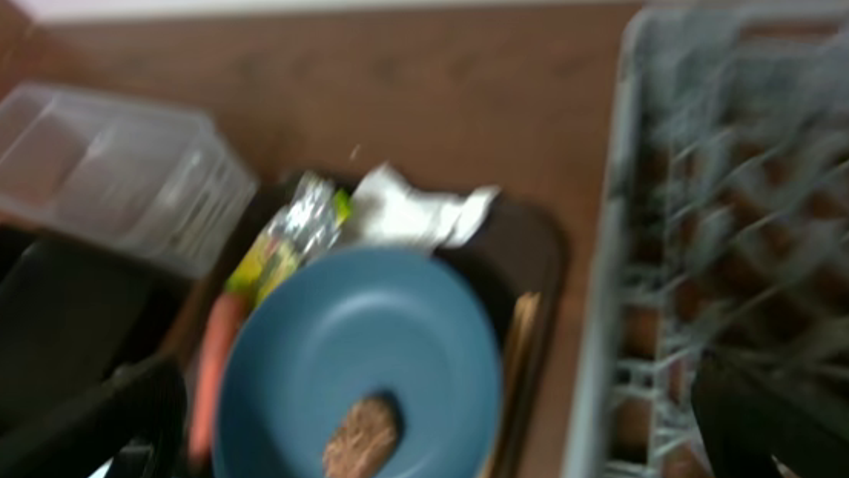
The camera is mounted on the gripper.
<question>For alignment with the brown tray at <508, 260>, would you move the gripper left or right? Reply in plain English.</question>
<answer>In this image, the brown tray at <508, 260> sits on the gripper's right.</answer>
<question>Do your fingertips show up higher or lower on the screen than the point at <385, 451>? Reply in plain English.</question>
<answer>In the picture, the fingertips appear higher than the point at <385, 451>.</answer>
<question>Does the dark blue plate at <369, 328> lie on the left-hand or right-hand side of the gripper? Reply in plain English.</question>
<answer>With the gripper as reference, the dark blue plate at <369, 328> sits to the left.</answer>
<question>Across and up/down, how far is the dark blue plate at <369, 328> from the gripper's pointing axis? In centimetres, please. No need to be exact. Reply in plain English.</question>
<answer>To line the gripper up with the dark blue plate at <369, 328> in its own frame, it should move 6 cm to the left and 18 cm down.</answer>
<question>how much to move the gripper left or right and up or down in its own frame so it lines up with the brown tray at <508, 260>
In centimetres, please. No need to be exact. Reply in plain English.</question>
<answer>The sideways and vertical offset from the gripper's axis to the brown tray at <508, 260> is 5 cm to the right and 13 cm down.</answer>
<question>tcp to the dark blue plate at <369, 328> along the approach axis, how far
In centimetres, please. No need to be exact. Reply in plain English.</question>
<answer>Along the tool axis, the dark blue plate at <369, 328> sits beyond the tool tip by 25 cm.</answer>
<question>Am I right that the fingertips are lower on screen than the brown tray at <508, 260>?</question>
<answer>Yes.</answer>
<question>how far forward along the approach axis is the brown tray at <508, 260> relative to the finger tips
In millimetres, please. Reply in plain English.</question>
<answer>The brown tray at <508, 260> lies ahead of the gripper tips, along the gripper axis, by 269 mm.</answer>
